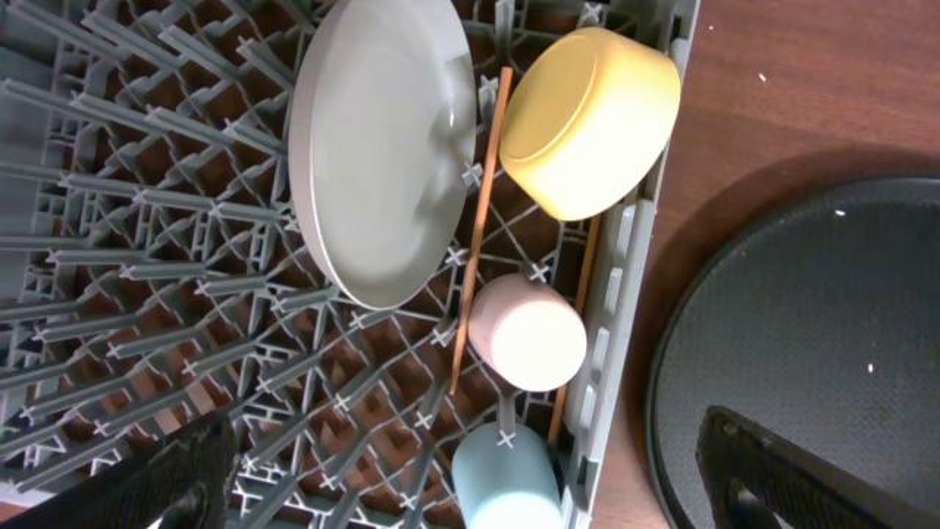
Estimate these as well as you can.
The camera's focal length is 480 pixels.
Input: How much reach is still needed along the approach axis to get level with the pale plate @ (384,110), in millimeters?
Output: 226 mm
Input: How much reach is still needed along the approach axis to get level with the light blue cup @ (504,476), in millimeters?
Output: 139 mm
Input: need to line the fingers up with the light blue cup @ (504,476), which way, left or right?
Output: right
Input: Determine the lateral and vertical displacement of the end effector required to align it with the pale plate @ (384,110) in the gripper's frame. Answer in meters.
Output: left: 0.052 m; up: 0.030 m
